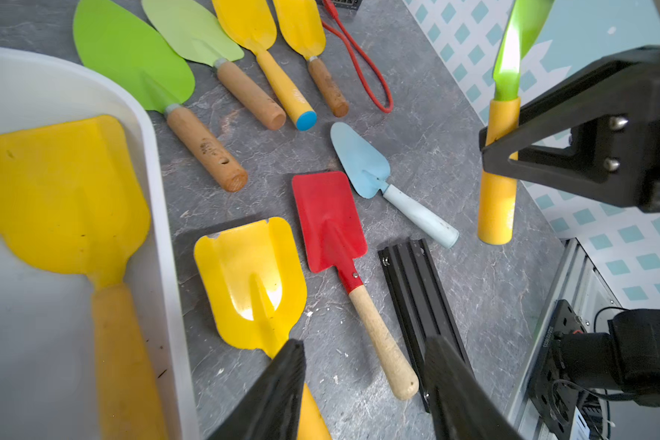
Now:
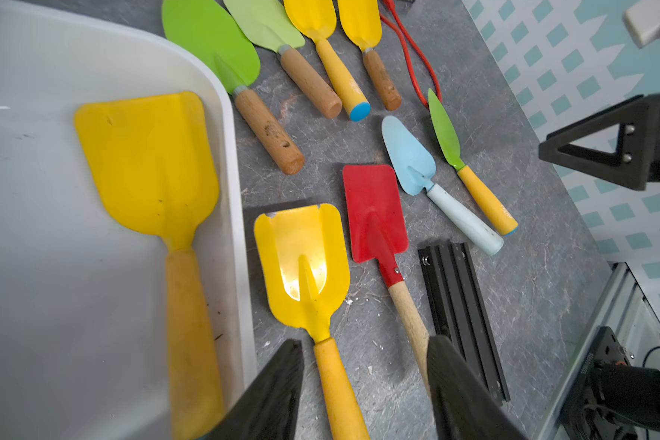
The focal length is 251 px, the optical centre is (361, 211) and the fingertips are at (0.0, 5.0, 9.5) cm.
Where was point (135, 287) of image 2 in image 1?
[56, 334]
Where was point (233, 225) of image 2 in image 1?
[161, 253]
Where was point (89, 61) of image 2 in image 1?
out of view
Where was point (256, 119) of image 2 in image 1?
[190, 138]
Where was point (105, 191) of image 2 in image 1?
[10, 232]
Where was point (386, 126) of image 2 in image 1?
[335, 133]
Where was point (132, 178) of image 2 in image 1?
[44, 215]
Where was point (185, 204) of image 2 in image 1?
[114, 236]
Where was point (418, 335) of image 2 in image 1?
[379, 337]
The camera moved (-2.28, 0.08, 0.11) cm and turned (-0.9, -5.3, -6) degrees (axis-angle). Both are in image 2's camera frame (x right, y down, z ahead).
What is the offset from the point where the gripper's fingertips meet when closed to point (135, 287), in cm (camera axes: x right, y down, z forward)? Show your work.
Same point in image 1: (56, 334)
Lens distortion: small
Corrected for the turn = (56, 334) rotated by (0.9, 5.3, 6) degrees = (100, 289)
Parallax in x = 100 - 135 = -35 px
Pixels from centre = 100 - 361 = -261 px
Depth = (focal length * move right - pixels from centre * move ahead) / parallax = (251 * (-2.28) - (-261) * 0.11) / (-35) = (-572.28 - (-28.71)) / (-35) = -543.57 / (-35) = 15.5 cm
Right of the camera: about -14.1 cm
Down from the camera: about 4.4 cm
Offset = (right, down, depth) - fingertips = (-14.1, 4.4, 15.5) - (0.0, 5.0, 9.5) = (-14.1, -0.6, 6.0) cm
Between the fingers? no
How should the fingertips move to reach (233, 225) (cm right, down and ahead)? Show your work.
Same point in image 1: (161, 253)
Lens distortion: small
Corrected for the turn = (161, 253) rotated by (0.9, 5.3, 6) degrees = (194, 228)
Parallax in x = 194 - 233 = -39 px
Pixels from centre = 194 - 361 = -167 px
Depth = (focal length * move right - pixels from centre * move ahead) / parallax = (251 * (-2.28) - (-167) * 0.11) / (-39) = (-572.28 - (-18.37)) / (-39) = -553.91 / (-39) = 14.2 cm
Right of the camera = (x - centre x) * depth / focal length = (233 - 361) * 14.2 / 251 = -7.2 cm
Down from the camera = (y - centre y) * depth / focal length = (225 - 211) * 14.2 / 251 = 0.8 cm
Offset = (right, down, depth) - fingertips = (-7.2, 0.8, 14.2) - (0.0, 5.0, 9.5) = (-7.2, -4.2, 4.7) cm
Between the fingers? no
